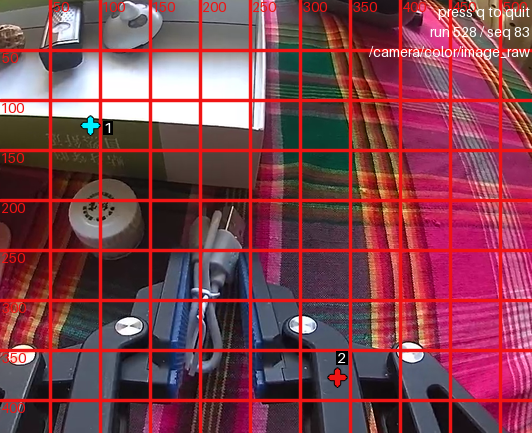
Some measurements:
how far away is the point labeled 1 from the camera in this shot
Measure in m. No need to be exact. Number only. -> 0.12
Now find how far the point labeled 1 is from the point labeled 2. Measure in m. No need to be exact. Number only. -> 0.12
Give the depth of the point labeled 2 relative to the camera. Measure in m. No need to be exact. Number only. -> 0.07
